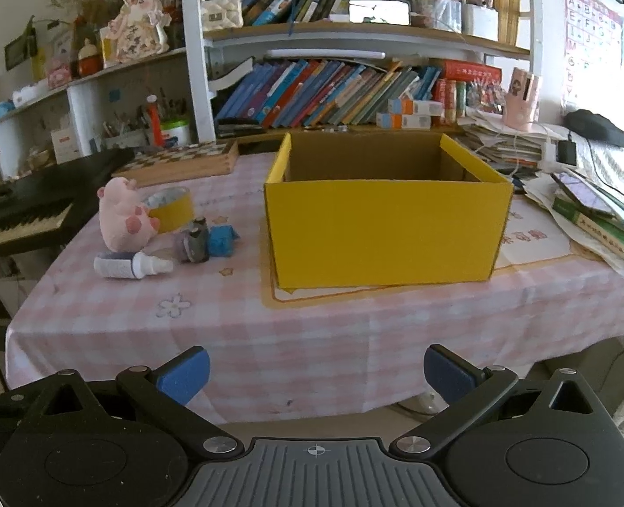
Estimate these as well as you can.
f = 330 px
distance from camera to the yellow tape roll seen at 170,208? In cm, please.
approx. 47 cm
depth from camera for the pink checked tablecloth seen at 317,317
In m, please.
approx. 0.32 m
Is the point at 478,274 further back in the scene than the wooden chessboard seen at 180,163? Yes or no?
no
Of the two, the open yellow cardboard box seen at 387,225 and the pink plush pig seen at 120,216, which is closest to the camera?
the open yellow cardboard box
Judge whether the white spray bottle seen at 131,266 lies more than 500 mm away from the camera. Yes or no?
no
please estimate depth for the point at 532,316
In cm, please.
approx. 36 cm
